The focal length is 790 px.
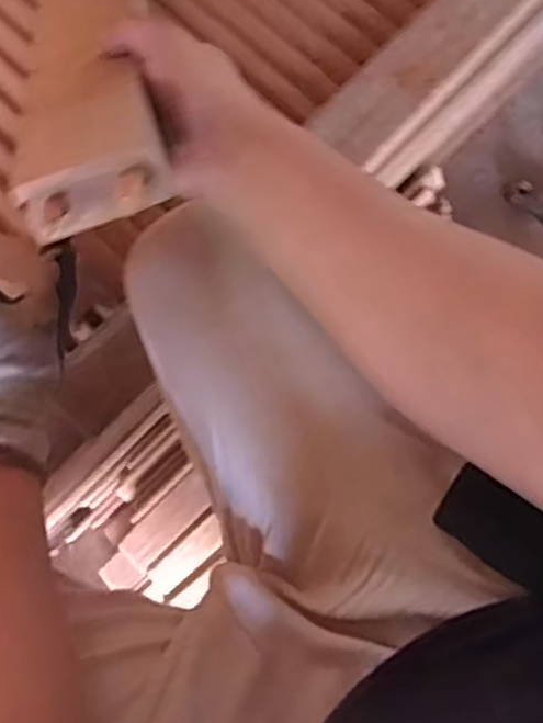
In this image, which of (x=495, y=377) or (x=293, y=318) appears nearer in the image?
(x=495, y=377)

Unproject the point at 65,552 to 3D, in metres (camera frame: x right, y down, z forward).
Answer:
(-0.183, 0.167, 0.737)

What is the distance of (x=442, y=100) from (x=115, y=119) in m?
0.342

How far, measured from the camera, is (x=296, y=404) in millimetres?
424

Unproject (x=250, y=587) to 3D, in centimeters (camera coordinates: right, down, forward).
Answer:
(-1.1, 11.9, 44.5)

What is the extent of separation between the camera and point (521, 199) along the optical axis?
78.6cm

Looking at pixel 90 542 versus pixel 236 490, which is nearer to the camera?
pixel 236 490

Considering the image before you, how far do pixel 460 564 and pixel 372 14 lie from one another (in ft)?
1.502

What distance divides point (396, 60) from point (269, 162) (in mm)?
276

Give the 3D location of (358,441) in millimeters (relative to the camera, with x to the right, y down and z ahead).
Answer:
(45, 40, 418)

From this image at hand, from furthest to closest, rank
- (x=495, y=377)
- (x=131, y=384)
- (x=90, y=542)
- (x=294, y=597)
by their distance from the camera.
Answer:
1. (x=90, y=542)
2. (x=131, y=384)
3. (x=294, y=597)
4. (x=495, y=377)

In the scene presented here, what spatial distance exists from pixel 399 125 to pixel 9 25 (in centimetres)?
35.0

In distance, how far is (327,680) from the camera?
0.427m

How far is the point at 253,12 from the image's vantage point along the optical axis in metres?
0.636

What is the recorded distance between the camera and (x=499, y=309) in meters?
0.341

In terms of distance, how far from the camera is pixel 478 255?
1.165 feet

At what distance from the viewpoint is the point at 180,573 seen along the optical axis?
696 mm

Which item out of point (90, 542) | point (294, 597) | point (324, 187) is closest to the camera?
point (324, 187)

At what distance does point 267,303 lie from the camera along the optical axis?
42.3 centimetres

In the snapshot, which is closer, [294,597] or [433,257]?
[433,257]

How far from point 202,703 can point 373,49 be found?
49.6cm

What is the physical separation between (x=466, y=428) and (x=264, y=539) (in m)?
0.142

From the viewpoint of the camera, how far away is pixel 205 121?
1.321 ft
